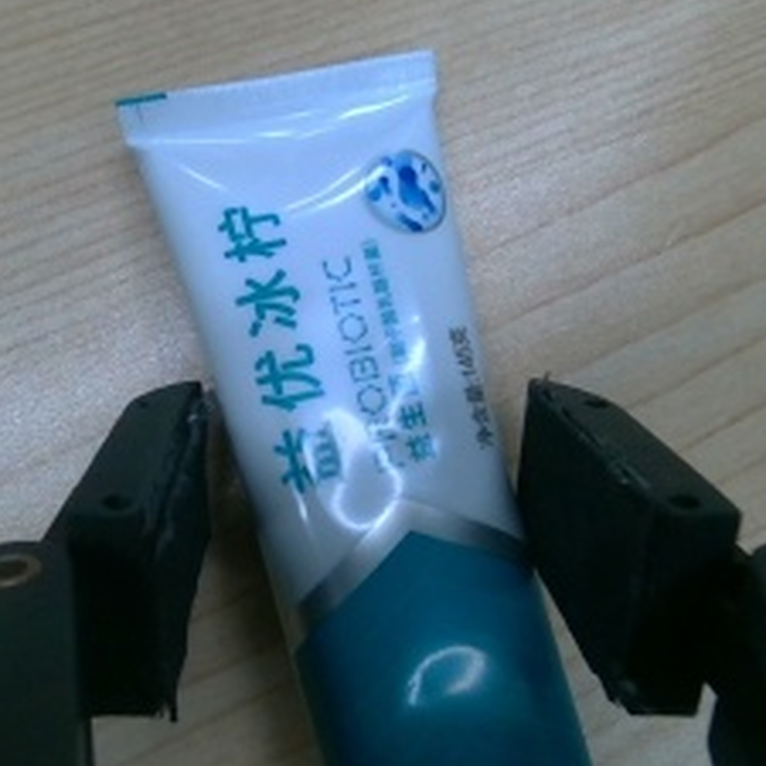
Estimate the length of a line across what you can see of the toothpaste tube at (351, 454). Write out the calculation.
True span ≈ 2.9 cm
Endpoints: (246, 479), (495, 422)
Apparent span = √((495 − 246)² + (479 − 422)²) = 255 px
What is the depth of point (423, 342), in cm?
9.7
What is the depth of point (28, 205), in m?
0.11
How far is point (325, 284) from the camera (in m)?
0.10
